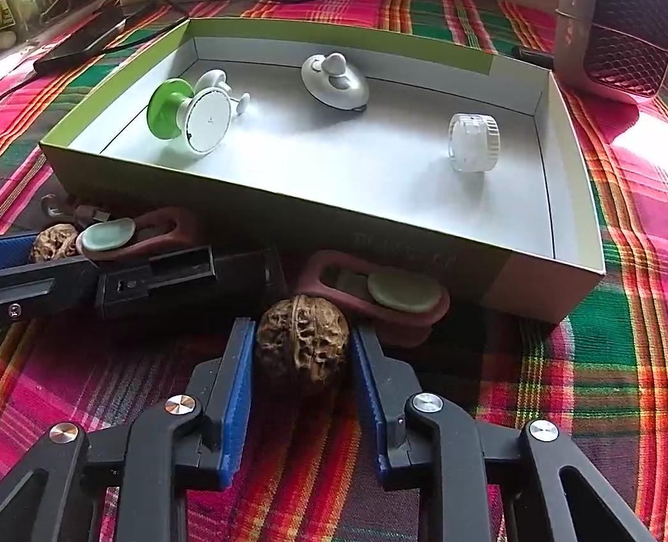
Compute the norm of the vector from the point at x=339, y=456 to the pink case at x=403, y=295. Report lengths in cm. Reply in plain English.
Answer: Straight line: 5.4 centimetres.
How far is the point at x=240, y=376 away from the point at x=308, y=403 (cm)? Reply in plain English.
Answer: It's about 3.6 centimetres.
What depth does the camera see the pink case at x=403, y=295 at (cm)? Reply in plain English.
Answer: About 11.9 centimetres from the camera.
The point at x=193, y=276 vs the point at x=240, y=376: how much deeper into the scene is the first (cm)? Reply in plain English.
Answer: The gap is 2.5 centimetres.
